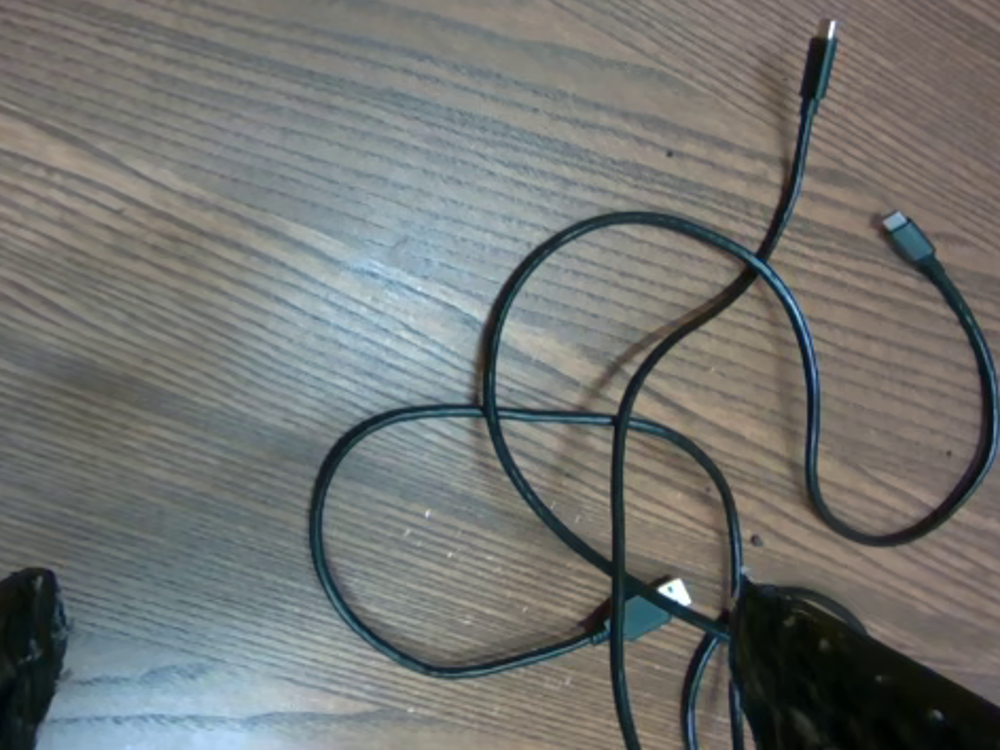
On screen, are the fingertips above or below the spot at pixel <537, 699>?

above

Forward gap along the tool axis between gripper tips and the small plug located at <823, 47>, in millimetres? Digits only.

259

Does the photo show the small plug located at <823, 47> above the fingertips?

yes

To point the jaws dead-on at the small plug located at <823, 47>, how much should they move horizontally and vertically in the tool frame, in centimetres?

right 18.1, up 6.7

